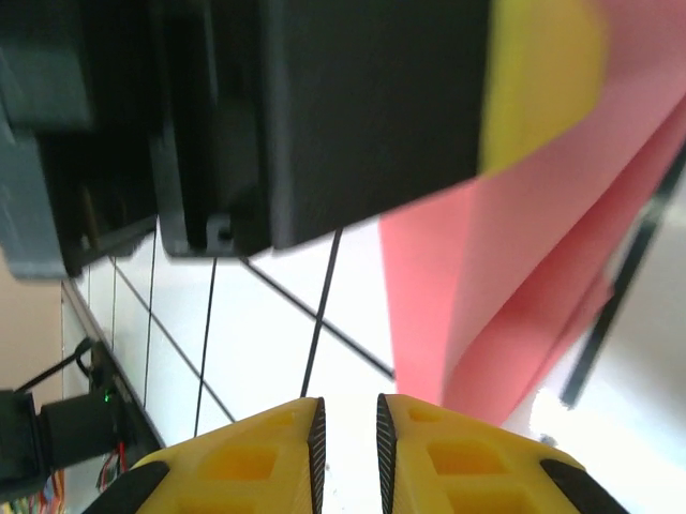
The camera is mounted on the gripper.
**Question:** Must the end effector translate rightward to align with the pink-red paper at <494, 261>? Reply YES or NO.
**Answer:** YES

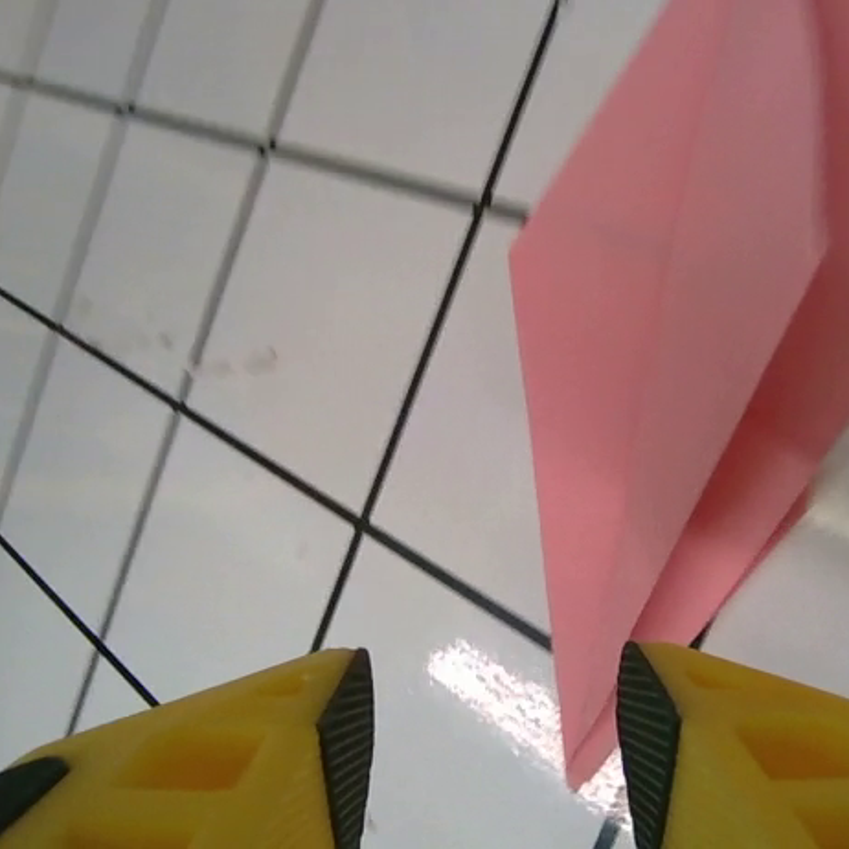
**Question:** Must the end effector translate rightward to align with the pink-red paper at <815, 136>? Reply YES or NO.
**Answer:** YES

